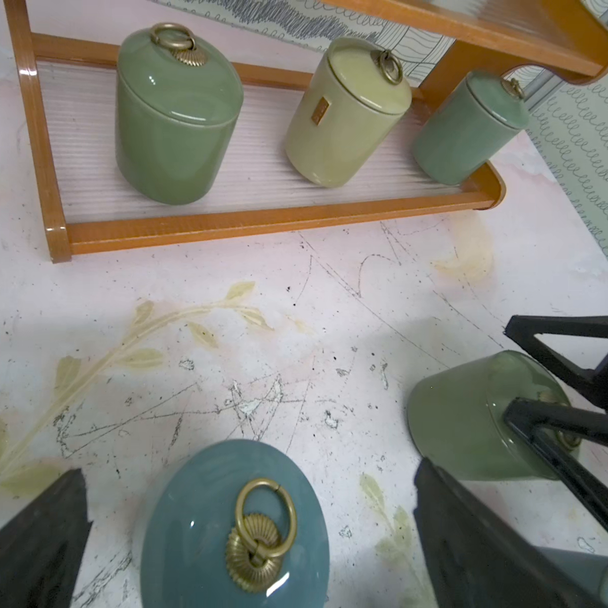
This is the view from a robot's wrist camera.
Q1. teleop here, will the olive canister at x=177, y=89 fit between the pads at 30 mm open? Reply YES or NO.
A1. NO

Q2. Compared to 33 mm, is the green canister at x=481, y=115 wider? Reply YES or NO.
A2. YES

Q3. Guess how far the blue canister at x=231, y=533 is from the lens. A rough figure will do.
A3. Maybe 118 mm.

